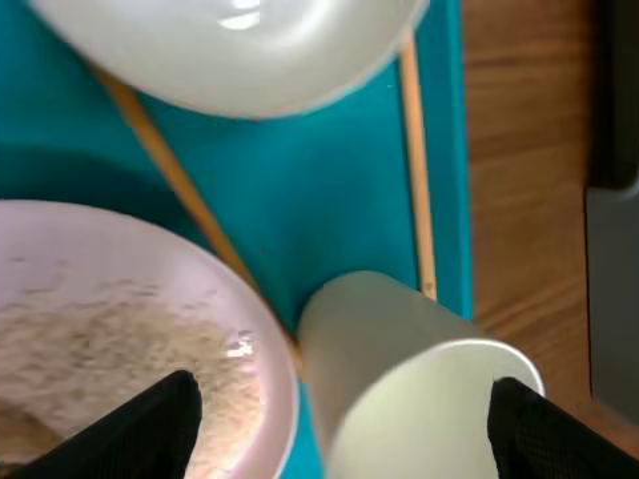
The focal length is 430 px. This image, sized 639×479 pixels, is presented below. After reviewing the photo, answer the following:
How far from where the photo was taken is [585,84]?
0.21 m

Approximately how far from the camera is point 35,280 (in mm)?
163

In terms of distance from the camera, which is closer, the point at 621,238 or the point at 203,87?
the point at 203,87

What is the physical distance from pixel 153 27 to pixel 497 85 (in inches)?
5.72

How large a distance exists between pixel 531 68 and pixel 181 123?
0.16 m

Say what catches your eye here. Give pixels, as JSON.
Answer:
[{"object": "small white cup", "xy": [412, 387]}]

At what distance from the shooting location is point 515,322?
9.46 inches

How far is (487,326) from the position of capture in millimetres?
236

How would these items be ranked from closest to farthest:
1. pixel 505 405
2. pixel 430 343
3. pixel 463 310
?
pixel 505 405 < pixel 430 343 < pixel 463 310

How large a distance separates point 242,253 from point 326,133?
61 millimetres

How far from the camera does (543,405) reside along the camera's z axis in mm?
74

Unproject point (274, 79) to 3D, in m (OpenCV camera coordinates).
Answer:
(-0.015, -0.055, 0.148)

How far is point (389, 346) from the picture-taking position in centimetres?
13.3

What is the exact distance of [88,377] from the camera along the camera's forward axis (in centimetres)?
17.5

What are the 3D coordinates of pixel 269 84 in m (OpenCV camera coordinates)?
(-0.016, -0.051, 0.143)

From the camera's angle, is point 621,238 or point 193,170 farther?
point 621,238

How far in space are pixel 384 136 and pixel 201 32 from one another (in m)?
0.08

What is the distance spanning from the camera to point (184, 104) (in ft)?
0.39
